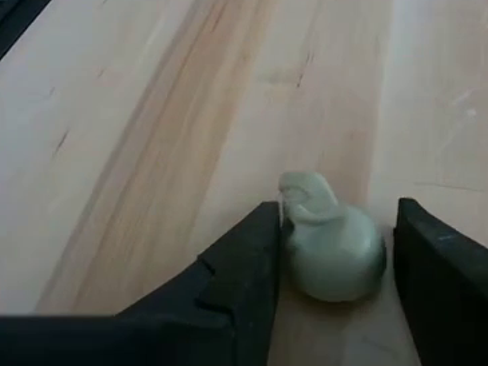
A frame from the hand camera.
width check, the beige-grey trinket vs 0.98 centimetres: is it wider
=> Yes.
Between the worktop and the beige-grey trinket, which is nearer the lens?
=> The beige-grey trinket.
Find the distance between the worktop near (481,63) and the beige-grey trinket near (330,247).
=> Approximately 8.7 centimetres.
